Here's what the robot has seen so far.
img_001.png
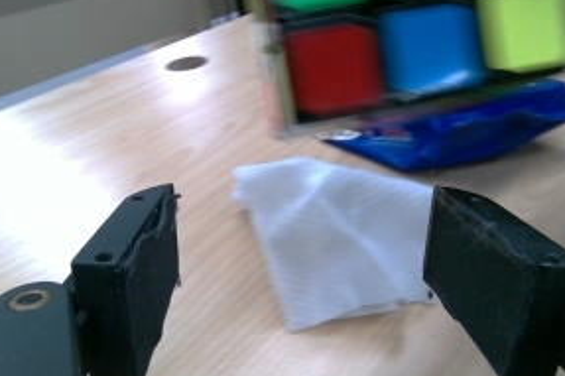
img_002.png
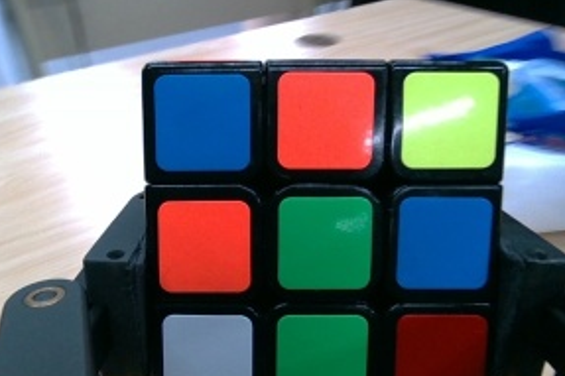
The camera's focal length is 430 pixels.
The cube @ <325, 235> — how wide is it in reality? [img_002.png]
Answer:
roughly 1.6cm
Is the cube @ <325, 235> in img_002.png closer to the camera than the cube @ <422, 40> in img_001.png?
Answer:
yes
